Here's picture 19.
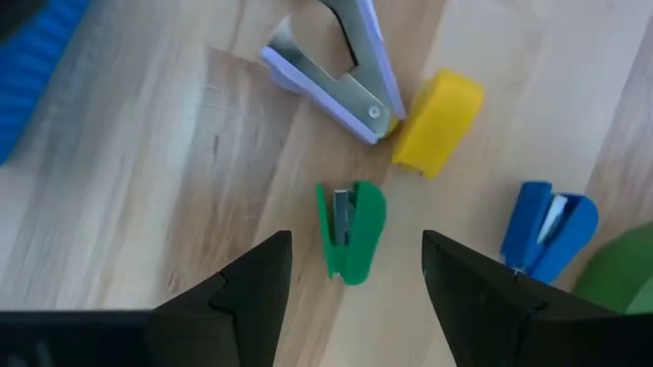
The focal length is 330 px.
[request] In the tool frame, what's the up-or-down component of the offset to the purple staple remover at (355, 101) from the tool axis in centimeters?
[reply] Up by 4.4cm
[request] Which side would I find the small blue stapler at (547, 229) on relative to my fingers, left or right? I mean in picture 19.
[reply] Right
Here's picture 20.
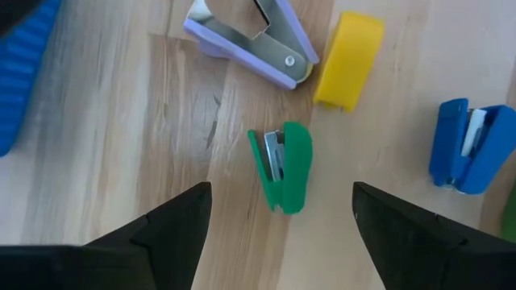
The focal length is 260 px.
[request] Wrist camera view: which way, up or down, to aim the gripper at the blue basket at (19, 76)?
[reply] Up
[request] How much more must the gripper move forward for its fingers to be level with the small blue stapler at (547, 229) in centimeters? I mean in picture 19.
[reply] ~2.0cm
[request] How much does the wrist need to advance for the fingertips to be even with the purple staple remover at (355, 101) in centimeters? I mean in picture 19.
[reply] ~2.7cm
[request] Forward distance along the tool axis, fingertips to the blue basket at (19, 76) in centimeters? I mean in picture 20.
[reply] ~2.1cm
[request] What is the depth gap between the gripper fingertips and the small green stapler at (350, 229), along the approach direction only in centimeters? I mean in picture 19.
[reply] ~1.3cm
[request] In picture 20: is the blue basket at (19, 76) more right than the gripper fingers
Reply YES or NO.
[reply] NO
